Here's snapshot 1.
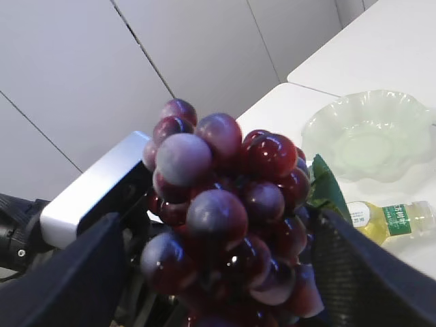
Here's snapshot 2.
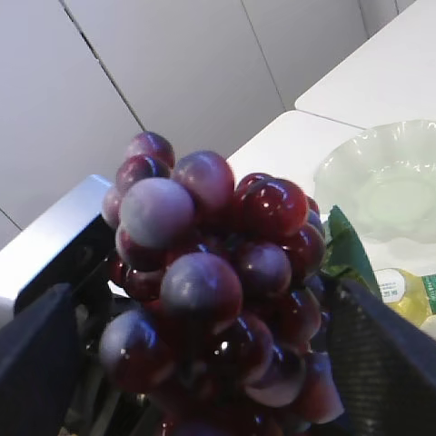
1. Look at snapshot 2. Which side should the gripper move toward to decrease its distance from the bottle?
Right
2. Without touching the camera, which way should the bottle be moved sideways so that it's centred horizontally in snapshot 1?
Left
